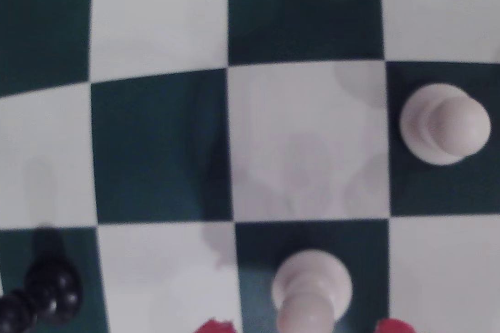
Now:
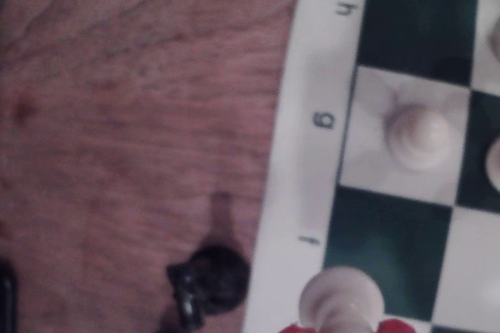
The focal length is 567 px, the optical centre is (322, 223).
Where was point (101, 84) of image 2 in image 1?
out of view
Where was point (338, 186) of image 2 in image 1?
out of view
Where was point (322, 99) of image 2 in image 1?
out of view
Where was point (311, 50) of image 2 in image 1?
out of view
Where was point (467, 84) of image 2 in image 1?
out of view
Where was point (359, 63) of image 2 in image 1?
out of view
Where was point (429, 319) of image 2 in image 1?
[87, 78]
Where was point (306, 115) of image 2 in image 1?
out of view
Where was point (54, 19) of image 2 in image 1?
out of view
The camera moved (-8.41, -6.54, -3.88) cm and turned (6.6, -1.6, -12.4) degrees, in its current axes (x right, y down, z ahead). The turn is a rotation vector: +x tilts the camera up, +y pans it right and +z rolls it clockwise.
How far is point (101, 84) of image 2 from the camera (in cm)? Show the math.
Same point in image 1: out of view, so can't triangulate
Depth by eye ~ 18.2 cm
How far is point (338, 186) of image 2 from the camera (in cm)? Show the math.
Same point in image 1: out of view, so can't triangulate
Depth by eye ~ 17.6 cm
